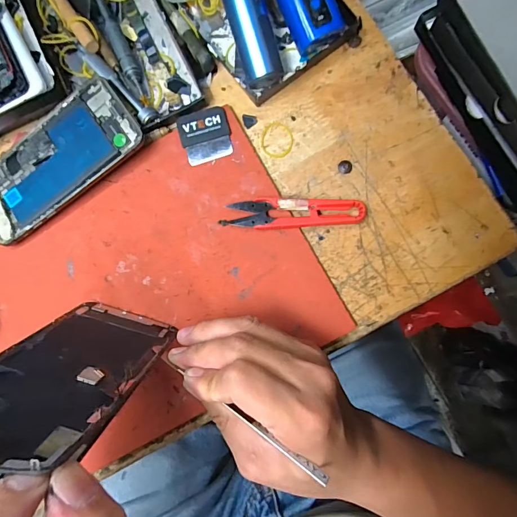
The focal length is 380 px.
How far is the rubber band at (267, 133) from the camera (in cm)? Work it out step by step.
Edges: (276, 121), (276, 159)
True size ≈ 3.0 cm
Apparent size = 159 - 121 = 38 px
Distance = focal length * true size / apparent size = 380 * 3.0 / 38 = 30.0 cm
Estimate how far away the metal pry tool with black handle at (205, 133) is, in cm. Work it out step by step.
Edges: (197, 111), (213, 161)
True size ≈ 4.1 cm
Apparent size = sqrt((213 - 197)^2 + (161 - 111)^2) = 52 px
Distance = focal length * true size / apparent size = 380 * 4.1 / 52 = 30.0 cm
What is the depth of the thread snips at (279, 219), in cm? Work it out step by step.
Edges: (218, 221), (363, 220)
True size ≈ 11.0 cm
Apparent size = sqrt((363 - 218)^2 + (221 - 220)^2) = 145 px
Distance = focal length * true size / apparent size = 380 * 11.0 / 145 = 28.8 cm
